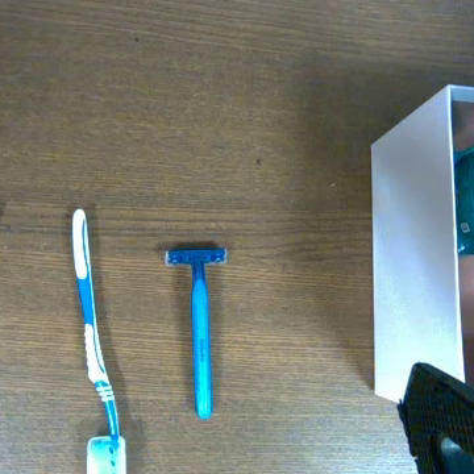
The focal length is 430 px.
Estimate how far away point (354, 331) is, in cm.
31.0
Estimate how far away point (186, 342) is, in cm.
29.8
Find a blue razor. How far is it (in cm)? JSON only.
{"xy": [195, 257], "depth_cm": 29.9}
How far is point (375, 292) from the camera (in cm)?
31.2
